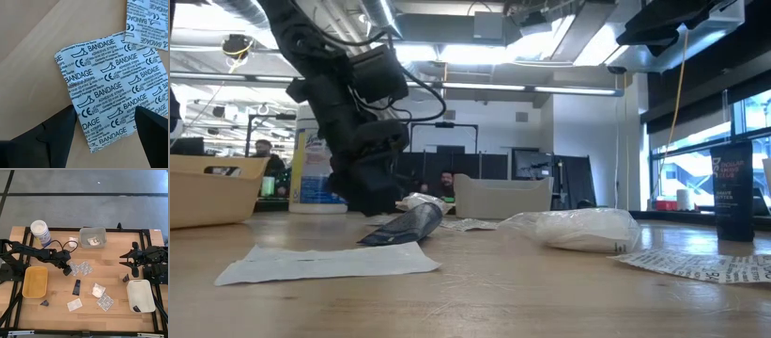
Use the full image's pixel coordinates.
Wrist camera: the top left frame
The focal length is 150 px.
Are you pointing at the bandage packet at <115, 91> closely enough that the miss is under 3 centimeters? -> yes
